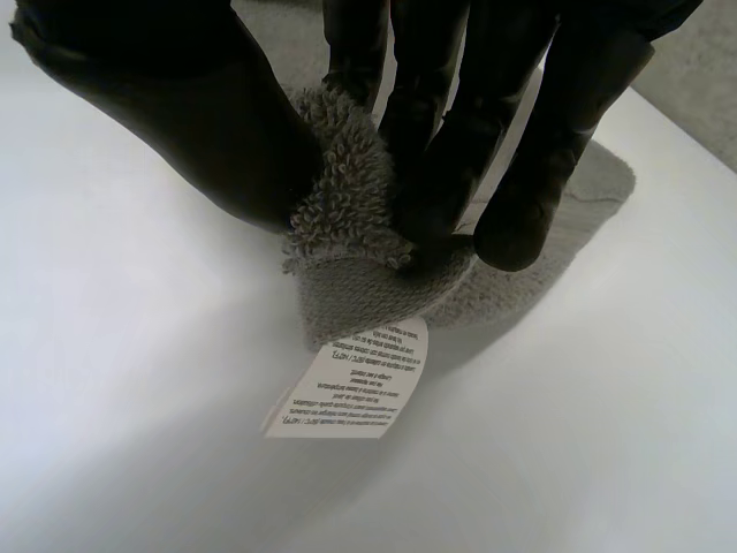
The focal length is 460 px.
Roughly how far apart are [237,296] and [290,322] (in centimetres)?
2.5

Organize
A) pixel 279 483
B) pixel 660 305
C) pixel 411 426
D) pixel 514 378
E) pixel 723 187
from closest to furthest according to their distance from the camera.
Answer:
pixel 279 483 < pixel 411 426 < pixel 514 378 < pixel 660 305 < pixel 723 187

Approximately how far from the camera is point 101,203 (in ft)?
0.658

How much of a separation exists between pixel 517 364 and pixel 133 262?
18.3 centimetres

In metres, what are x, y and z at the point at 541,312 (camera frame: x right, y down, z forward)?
(0.099, 0.022, 0.253)

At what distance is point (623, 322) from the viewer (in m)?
0.275

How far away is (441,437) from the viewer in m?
0.187

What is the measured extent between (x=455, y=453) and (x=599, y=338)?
126 millimetres

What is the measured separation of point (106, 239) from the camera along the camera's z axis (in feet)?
0.626

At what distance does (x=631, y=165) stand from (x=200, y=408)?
0.432m

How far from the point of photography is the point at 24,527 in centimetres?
12.9

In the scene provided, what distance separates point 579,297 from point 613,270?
5.0 centimetres

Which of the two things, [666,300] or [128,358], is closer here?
[128,358]

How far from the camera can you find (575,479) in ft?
0.648

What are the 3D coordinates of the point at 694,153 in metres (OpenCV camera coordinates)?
(0.382, -0.138, 0.519)

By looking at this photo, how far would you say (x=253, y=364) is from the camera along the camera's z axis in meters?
0.178

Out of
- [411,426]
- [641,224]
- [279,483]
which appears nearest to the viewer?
[279,483]

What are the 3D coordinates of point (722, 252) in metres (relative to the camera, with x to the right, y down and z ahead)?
(0.305, -0.017, 0.383)

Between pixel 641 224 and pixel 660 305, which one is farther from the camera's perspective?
pixel 641 224

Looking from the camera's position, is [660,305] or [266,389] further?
[660,305]

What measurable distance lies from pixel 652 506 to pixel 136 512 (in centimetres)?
21.4

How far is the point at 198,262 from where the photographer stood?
0.648 feet

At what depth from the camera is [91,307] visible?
172mm
